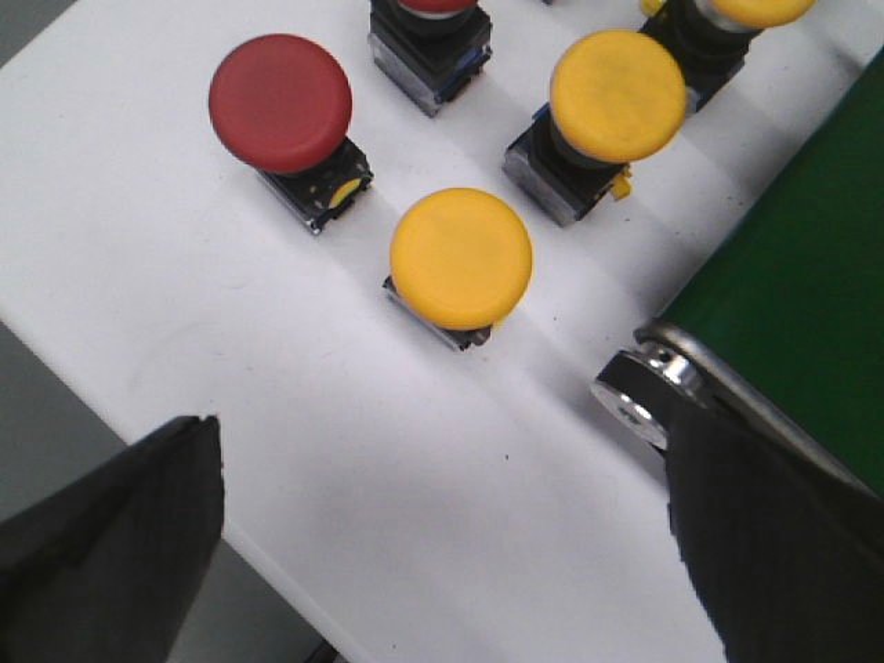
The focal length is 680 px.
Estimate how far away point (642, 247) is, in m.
0.259
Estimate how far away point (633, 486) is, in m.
0.247
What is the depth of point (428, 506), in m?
0.242
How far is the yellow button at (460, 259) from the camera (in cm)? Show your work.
Real size ≈ 3.8 cm
Opposite edges: (460, 188), (460, 329)
Size in pixels = 329 - 188 = 141 px
Depth = focal length * real size / size in pixels = 680 * 3.8 / 141 = 18.3 cm
